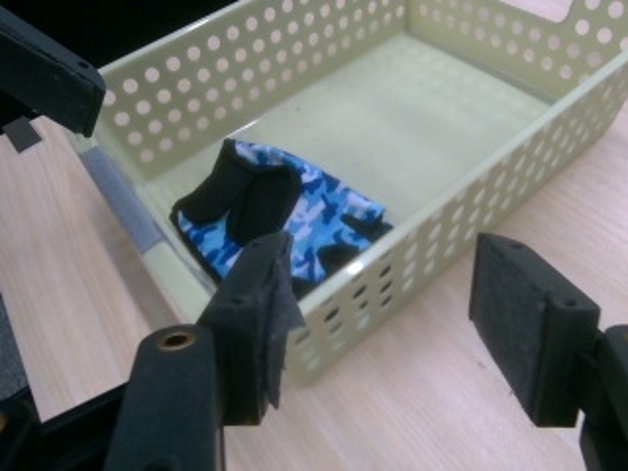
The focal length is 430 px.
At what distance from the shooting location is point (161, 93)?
28.5cm

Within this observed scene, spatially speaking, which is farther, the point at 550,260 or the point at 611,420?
the point at 550,260

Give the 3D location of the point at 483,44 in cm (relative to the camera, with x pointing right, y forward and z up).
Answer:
(13.2, 32.2, 14.9)

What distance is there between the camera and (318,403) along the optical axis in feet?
0.682

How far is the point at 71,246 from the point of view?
0.973 ft

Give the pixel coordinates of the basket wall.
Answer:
(550,116)

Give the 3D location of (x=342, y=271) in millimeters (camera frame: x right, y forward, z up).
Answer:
(10, 151, -13)

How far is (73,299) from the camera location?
0.271 metres

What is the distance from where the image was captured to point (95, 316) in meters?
0.261

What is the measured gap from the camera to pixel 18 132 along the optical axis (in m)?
0.381

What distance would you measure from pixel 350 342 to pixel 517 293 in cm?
13.9

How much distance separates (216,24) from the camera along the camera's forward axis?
0.917ft

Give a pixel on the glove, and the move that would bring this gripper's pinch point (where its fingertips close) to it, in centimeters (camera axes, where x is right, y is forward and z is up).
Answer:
[311, 210], offset (-1.8, 12.6, 2.0)

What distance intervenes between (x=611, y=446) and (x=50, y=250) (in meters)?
0.326

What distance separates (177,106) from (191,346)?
0.262m

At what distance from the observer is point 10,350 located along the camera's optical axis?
3.420ft

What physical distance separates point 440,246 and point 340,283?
76 millimetres

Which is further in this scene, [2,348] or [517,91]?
[2,348]

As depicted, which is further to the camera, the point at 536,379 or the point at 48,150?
the point at 48,150
